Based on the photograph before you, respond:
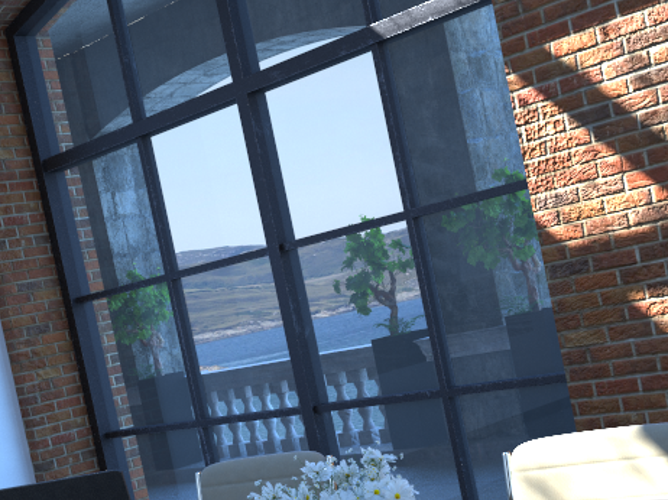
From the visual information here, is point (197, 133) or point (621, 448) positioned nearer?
point (621, 448)

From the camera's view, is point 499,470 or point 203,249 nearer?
point 499,470

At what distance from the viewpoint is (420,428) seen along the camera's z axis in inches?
238

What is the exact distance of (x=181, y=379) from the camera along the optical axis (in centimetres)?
715

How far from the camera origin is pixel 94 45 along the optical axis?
7311mm

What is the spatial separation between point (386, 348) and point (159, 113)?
1.86 m

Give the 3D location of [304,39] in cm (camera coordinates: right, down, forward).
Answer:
(-15, -100, 627)

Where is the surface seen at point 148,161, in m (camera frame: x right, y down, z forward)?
(-1.02, -0.49, 7.09)

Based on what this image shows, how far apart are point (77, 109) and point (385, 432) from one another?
108 inches

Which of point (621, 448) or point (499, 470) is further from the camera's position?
point (499, 470)

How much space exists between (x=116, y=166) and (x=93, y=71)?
1.82 ft

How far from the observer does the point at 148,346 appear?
7308 millimetres

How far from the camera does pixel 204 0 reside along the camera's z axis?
22.0 feet

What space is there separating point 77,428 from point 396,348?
2.42m

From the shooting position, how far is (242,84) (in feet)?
21.3

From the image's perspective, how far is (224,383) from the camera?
22.7 feet

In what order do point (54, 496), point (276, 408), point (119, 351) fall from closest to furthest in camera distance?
point (54, 496) < point (276, 408) < point (119, 351)

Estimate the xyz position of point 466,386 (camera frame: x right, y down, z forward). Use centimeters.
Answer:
(60, 62, 580)

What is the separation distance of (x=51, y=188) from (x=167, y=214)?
98 centimetres

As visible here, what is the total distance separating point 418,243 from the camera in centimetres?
591

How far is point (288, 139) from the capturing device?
641cm

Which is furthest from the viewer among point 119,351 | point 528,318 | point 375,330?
point 119,351

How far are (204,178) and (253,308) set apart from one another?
0.75 metres
